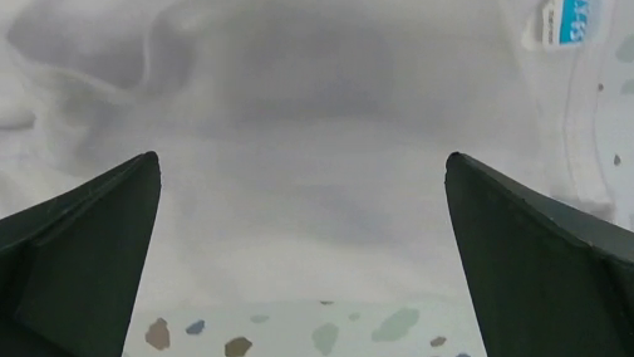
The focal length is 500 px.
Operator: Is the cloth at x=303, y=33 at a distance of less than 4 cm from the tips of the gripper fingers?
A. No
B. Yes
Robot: A.
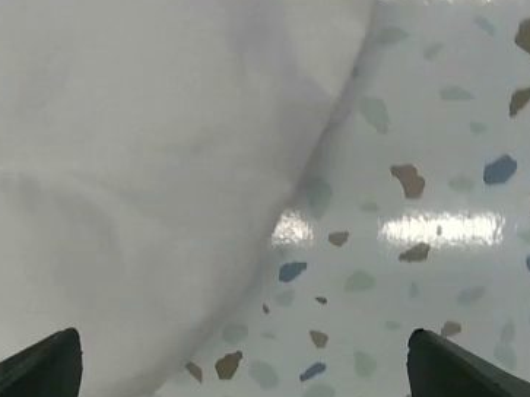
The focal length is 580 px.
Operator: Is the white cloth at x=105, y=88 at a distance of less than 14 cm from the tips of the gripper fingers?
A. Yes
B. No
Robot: B.
